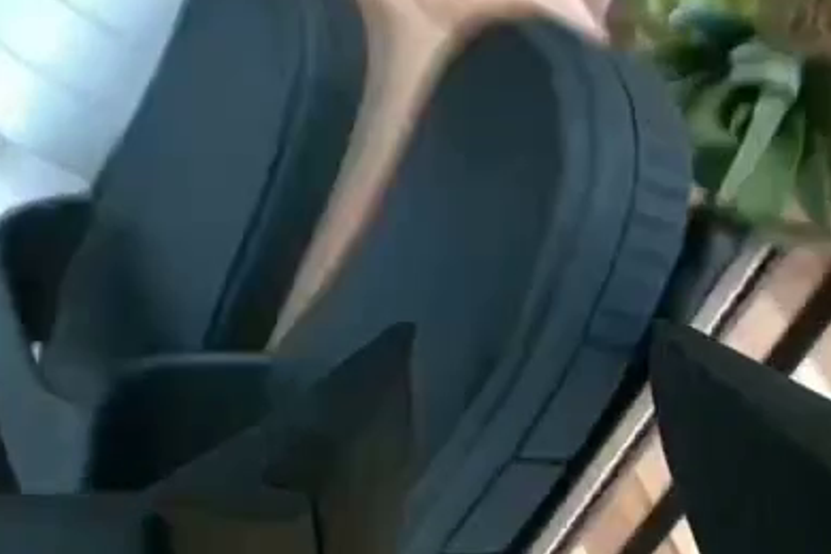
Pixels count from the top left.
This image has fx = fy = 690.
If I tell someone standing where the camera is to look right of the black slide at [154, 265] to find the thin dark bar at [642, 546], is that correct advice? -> Yes.
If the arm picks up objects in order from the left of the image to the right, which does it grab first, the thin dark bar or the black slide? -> The black slide.
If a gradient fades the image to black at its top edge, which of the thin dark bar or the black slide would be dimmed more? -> The black slide.
